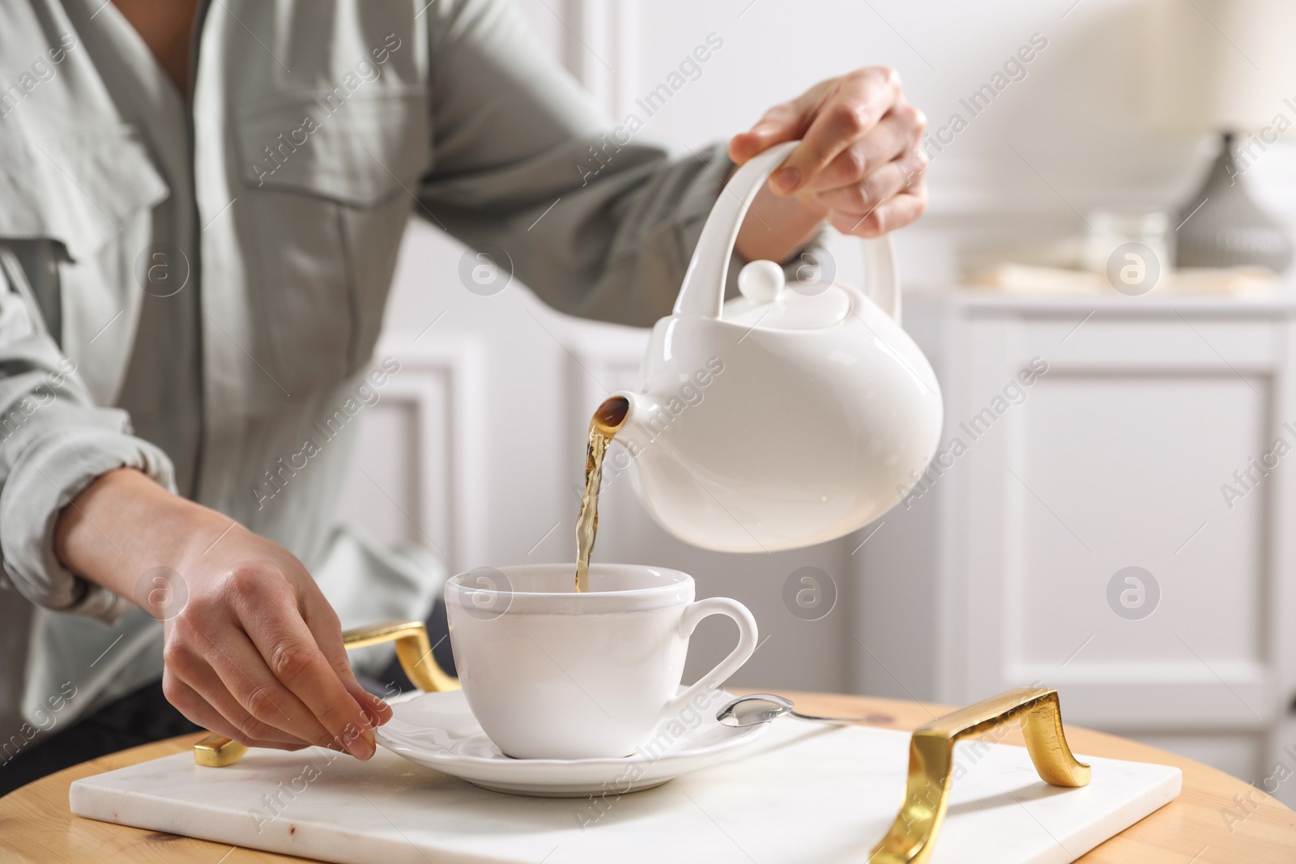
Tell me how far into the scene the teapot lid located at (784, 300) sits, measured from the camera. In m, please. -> Looks like 0.774 m.
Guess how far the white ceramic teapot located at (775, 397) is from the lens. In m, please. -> The white ceramic teapot located at (775, 397) sits about 0.735 m away.
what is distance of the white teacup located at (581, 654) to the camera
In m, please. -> Looks like 0.724 m.
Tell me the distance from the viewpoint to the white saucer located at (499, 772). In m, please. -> Roughly 0.720 m.
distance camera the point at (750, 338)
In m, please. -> It's about 0.738 m away.
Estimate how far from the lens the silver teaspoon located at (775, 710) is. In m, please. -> 0.782 m from the camera.
